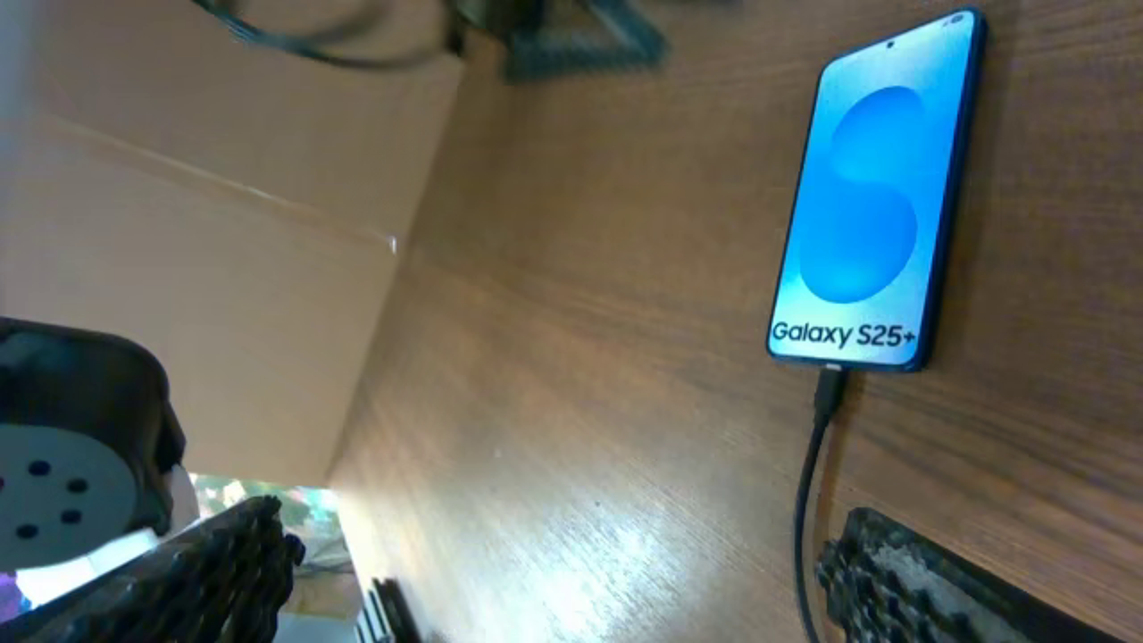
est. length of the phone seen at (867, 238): 159 mm.
